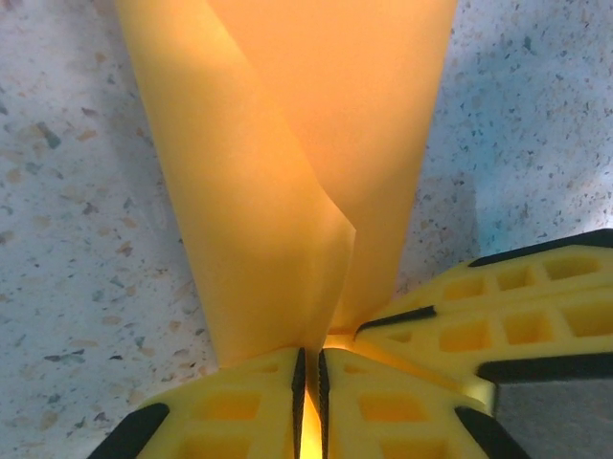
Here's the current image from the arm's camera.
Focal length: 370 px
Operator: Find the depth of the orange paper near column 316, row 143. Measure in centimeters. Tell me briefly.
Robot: About 9.0 centimeters.
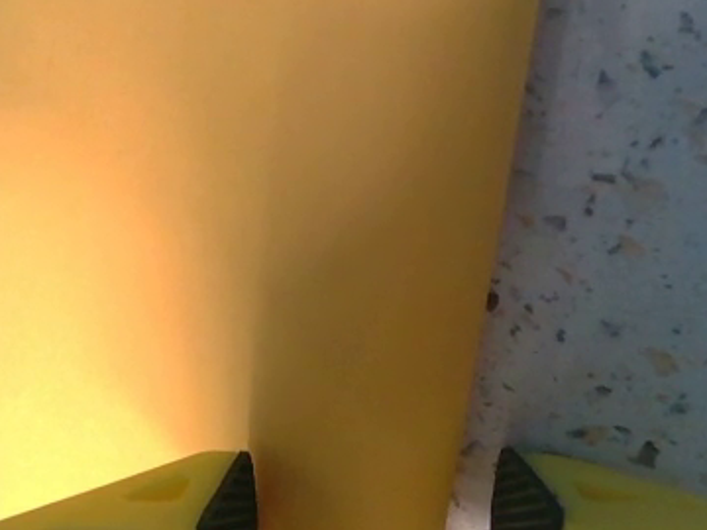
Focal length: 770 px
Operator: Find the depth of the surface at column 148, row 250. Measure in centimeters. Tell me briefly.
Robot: About 10.2 centimeters.
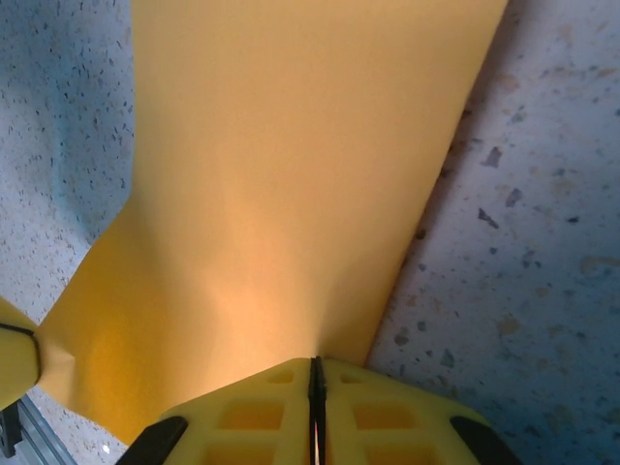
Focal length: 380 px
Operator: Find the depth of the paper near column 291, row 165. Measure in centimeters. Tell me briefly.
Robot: About 8.5 centimeters.
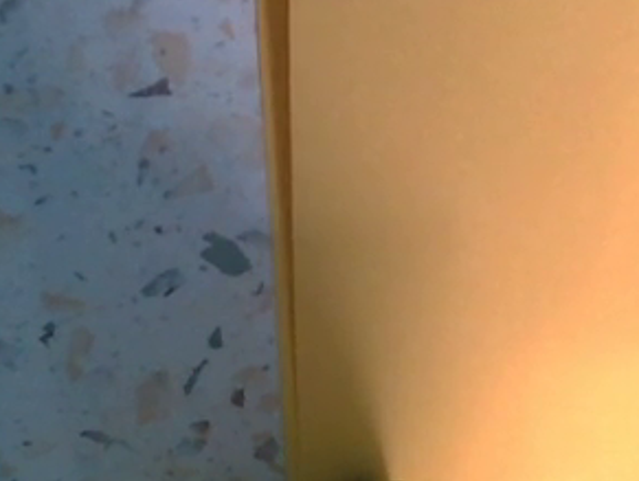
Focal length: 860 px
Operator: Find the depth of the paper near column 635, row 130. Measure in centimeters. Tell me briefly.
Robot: About 8.6 centimeters.
